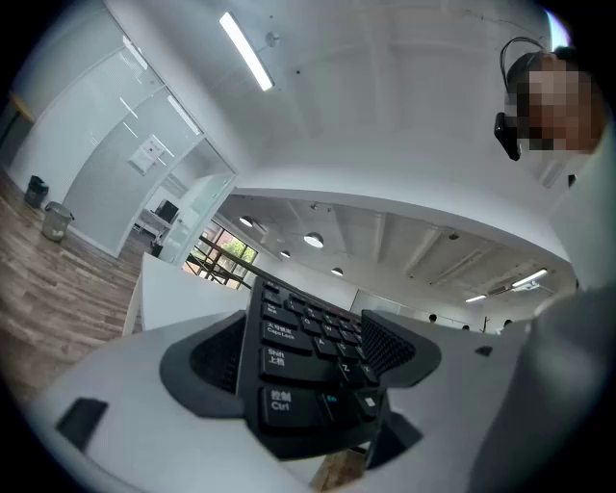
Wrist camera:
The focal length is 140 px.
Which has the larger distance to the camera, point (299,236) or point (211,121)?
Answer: Point (299,236) sits farther back.
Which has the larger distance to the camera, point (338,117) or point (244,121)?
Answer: Point (244,121) sits farther back.
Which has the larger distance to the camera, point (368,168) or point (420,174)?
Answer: Point (368,168) sits farther back.
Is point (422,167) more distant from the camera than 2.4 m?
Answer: No
